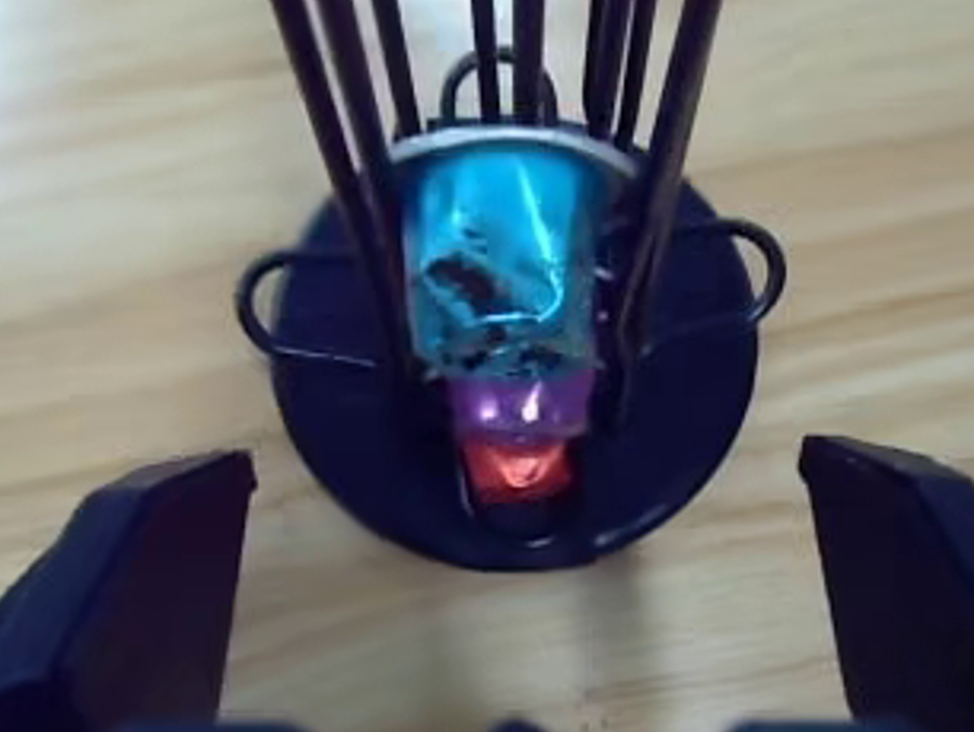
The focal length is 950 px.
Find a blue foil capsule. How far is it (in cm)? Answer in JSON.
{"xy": [504, 211], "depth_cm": 11.5}
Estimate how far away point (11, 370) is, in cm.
21.9
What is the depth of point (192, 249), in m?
0.227
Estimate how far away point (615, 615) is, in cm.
20.5
